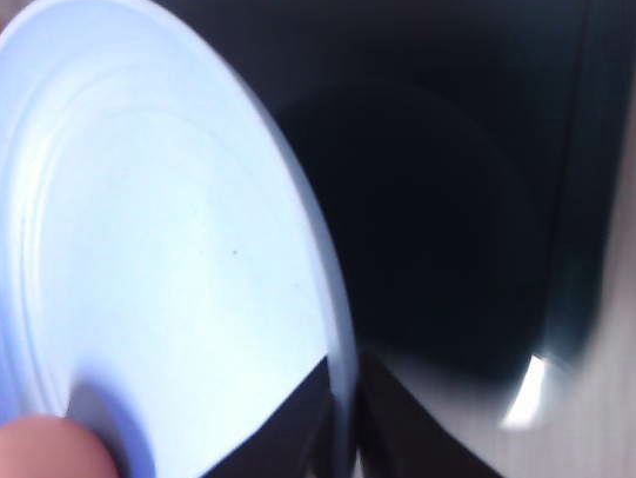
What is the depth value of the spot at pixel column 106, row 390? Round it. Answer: ~20 centimeters.
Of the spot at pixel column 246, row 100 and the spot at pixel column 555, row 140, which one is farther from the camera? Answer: The spot at pixel column 555, row 140.
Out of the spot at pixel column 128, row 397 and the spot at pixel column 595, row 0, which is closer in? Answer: The spot at pixel column 595, row 0.
